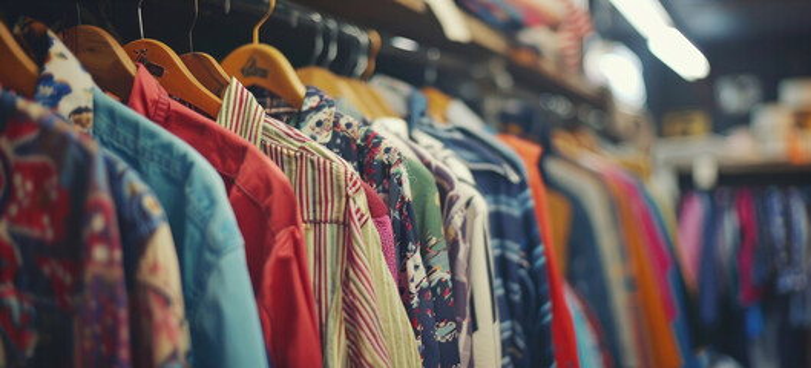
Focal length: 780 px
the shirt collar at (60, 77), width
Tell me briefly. The breadth of the shirt collar at (60, 77) is about 7.0 cm.
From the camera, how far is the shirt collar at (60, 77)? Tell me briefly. The distance between the lens and the shirt collar at (60, 77) is 99.4 cm.
